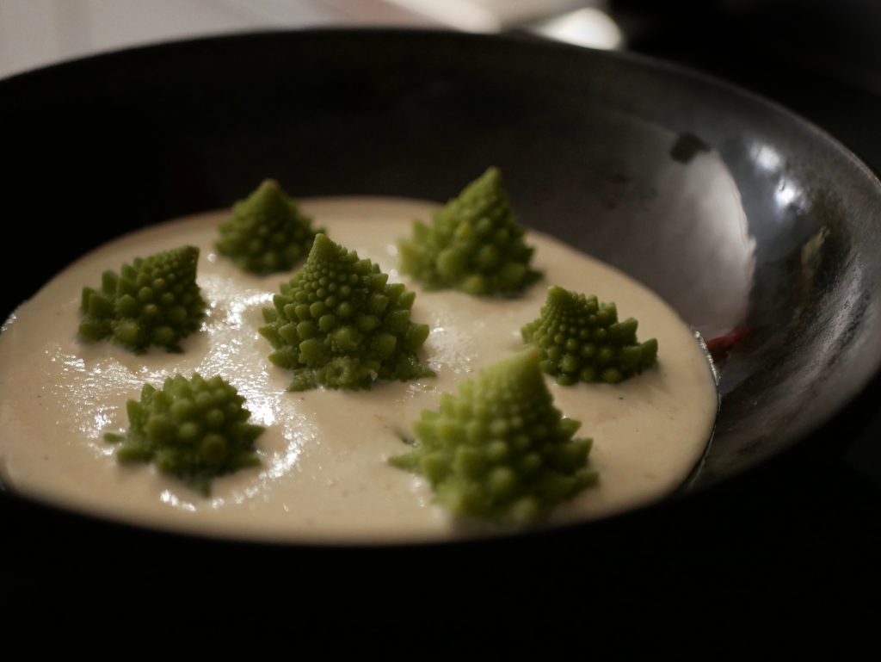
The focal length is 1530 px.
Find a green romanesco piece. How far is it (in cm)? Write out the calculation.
Location: (501, 447)
Opposite edges: (393, 457), (588, 448)
Apparent size = sqrt((588 - 393)^2 + (457 - 448)^2) = 195 px
Actual size ≈ 3.8 cm
Depth = focal length * actual size / apparent size = 1530 * 3.8 / 195 = 29.8 cm
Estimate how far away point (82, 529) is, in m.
0.256
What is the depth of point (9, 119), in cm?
38.8
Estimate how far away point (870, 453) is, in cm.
34.1
